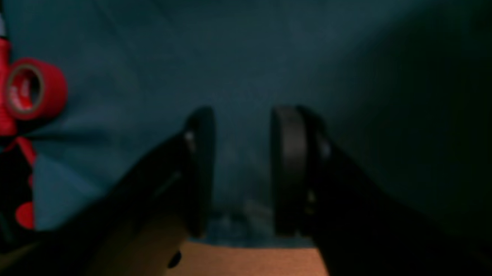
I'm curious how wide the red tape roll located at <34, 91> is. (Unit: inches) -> The red tape roll located at <34, 91>: about 2.0 in.
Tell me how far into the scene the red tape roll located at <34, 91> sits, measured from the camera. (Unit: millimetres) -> 246 mm, roughly.
